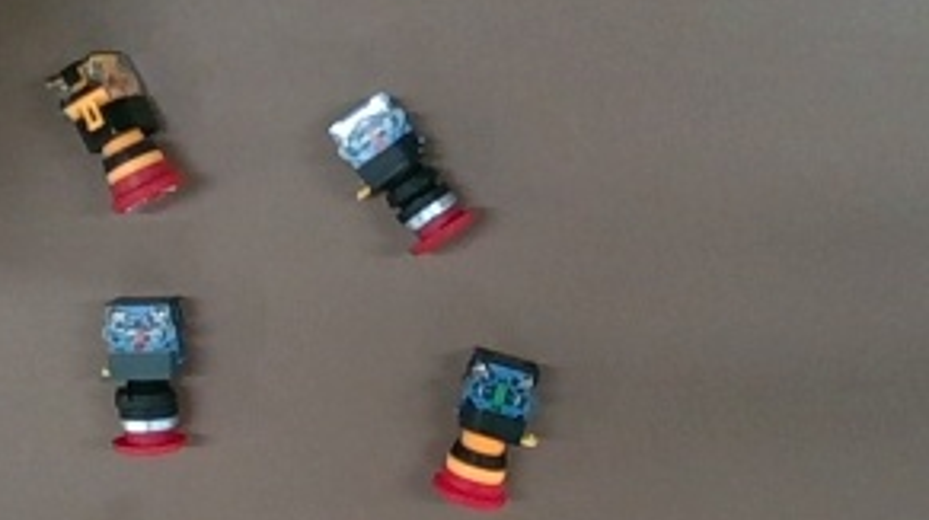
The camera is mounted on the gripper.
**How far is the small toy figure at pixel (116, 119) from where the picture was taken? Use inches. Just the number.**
23.7

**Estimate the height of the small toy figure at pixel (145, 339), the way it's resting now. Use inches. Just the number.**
1.1

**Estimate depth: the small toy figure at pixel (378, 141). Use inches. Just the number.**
23.6

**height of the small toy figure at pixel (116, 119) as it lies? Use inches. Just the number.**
1.3

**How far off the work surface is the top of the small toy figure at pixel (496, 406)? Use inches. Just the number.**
1.1

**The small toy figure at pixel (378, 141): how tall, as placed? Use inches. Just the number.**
1.1

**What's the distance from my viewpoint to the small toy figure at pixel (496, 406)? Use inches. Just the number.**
24.1

